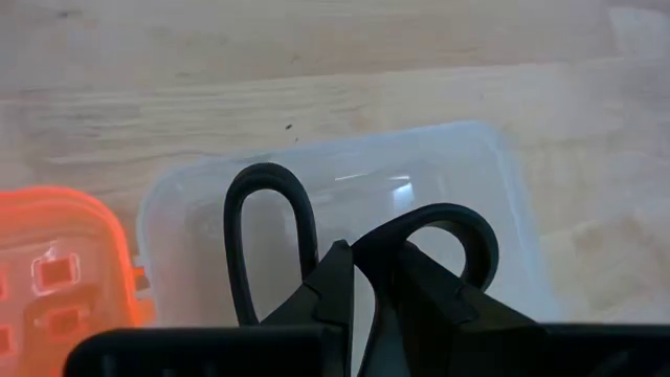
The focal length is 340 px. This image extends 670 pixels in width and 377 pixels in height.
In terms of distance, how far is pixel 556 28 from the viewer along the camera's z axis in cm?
22.0

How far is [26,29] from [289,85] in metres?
0.100

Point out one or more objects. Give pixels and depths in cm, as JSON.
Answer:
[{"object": "scissors", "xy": [274, 236], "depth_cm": 13.1}, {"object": "supply box", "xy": [487, 178], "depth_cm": 17.9}]

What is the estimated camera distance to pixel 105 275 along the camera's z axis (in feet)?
0.366

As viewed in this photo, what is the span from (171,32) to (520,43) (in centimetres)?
19.7

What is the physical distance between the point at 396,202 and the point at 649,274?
7.26 inches

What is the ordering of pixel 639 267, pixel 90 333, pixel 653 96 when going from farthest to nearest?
pixel 653 96, pixel 639 267, pixel 90 333

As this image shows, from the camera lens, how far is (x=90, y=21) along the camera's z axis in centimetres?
13.4

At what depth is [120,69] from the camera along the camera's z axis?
5.30 inches

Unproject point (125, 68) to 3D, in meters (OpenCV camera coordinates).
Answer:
(-0.086, -0.050, 0.135)

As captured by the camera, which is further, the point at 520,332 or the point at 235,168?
the point at 235,168

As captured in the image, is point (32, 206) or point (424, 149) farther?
point (424, 149)

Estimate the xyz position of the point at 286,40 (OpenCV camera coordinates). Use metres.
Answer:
(-0.024, -0.071, 0.159)

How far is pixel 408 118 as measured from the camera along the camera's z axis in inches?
6.84

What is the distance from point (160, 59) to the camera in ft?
0.460

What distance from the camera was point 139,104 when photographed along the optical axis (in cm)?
13.5

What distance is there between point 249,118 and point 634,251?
0.245 metres

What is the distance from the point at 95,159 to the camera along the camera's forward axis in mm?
127
